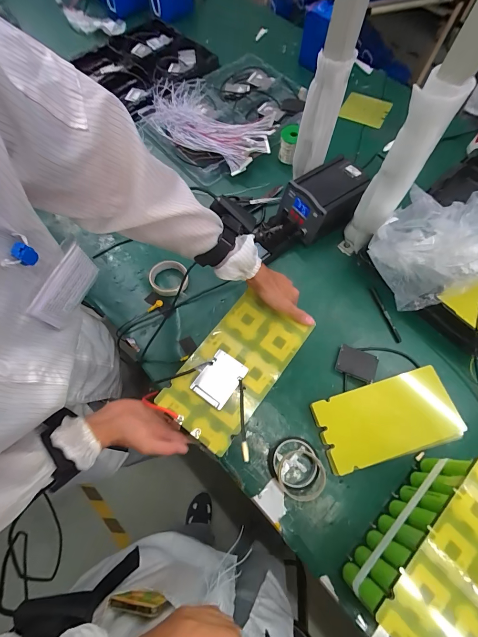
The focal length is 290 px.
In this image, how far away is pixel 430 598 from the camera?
37.1 cm

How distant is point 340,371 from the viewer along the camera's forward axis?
0.62 metres

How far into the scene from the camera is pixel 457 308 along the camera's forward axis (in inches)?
23.85

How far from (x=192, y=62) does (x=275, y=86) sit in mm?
295

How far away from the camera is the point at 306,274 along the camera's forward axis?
749mm

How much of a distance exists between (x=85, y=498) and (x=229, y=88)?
1555 millimetres

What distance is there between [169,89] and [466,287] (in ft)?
3.21

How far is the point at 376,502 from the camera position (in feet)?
1.75

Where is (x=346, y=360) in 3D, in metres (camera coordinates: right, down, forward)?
(0.227, 0.092, 0.625)

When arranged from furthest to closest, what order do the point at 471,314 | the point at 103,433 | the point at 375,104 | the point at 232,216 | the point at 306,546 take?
the point at 375,104 > the point at 471,314 > the point at 306,546 > the point at 232,216 > the point at 103,433

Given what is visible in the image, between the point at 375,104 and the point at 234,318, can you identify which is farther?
the point at 375,104

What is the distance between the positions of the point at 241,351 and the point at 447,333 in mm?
472

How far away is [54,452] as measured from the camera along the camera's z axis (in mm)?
345

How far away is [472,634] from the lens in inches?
14.27

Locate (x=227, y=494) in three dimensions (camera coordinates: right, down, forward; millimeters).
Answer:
(-46, 690, 1113)

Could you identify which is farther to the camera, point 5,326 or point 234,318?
point 234,318

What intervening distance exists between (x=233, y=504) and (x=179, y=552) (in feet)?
2.00

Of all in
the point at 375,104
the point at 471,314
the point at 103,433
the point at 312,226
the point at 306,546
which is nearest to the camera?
the point at 103,433

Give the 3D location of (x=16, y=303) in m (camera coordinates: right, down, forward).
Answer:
(-0.225, -0.014, 0.294)

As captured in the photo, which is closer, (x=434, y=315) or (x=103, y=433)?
(x=103, y=433)

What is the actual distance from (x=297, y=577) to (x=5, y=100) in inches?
49.97

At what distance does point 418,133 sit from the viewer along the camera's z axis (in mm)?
480

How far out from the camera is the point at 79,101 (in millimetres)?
283
